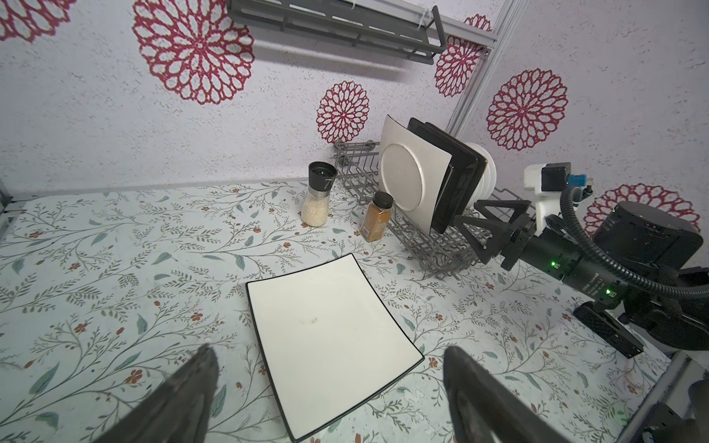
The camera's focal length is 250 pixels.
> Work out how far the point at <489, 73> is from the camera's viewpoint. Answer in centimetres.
Looks like 80.1 cm.
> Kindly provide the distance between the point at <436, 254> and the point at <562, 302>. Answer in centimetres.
~29.8 cm
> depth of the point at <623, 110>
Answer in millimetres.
Estimated at 571 mm.
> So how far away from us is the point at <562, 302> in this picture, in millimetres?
Depth: 569 mm.
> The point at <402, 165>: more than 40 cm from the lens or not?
Yes
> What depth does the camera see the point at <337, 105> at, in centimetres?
I'd say 69.4 cm.
